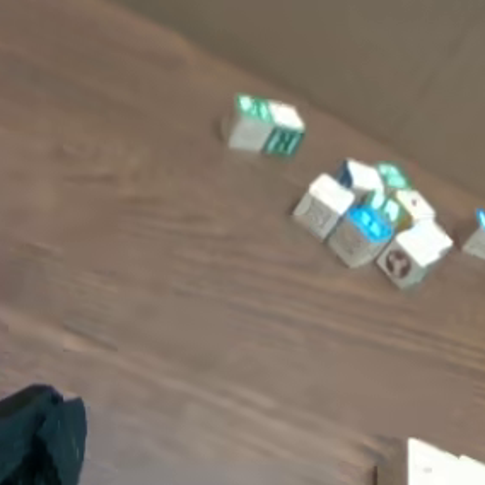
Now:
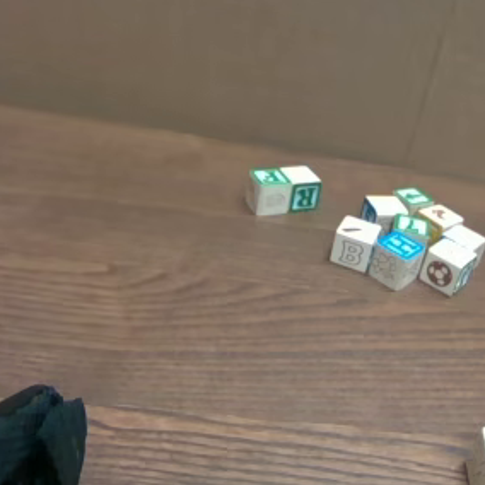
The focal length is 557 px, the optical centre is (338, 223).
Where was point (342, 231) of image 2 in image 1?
[314, 189]
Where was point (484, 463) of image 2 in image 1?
[400, 476]
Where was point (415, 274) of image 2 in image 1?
[374, 256]
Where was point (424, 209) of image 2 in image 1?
[400, 192]
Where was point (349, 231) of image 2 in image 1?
[321, 191]
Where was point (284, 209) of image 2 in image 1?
[258, 146]
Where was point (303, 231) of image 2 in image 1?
[272, 176]
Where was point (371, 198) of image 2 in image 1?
[351, 165]
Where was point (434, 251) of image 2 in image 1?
[399, 240]
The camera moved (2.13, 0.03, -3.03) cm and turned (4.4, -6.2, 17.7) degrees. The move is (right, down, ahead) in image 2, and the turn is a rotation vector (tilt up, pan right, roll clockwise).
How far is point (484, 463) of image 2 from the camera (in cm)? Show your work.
Same point in image 1: (400, 476)
Lens distortion: small
Without the rotation = (400, 476) rotated by (-4.4, 6.2, -17.7) degrees = (551, 493)
Shift in x = 551 − 484 = 67 px
Pixels from centre = 551 − 338 = 213 px
Depth = (focal length × move right − pixels from centre × move ahead) / shift = (557 × 2.13 − 213 × (-3.03)) / 67 = (1186.41 − (-645.39)) / 67 = 1831.8 / 67 = 27.3 cm
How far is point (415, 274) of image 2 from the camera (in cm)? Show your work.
Same point in image 1: (374, 256)
Lens distortion: small
Without the rotation = (374, 256) rotated by (-4.4, 6.2, -17.7) degrees = (450, 277)
Shift in x = 450 − 415 = 35 px
Pixels from centre = 450 − 338 = 112 px
Depth = (focal length × move right − pixels from centre × move ahead) / shift = (557 × 2.13 − 112 × (-3.03)) / 35 = (1186.41 − (-339.36)) / 35 = 1525.77 / 35 = 43.6 cm
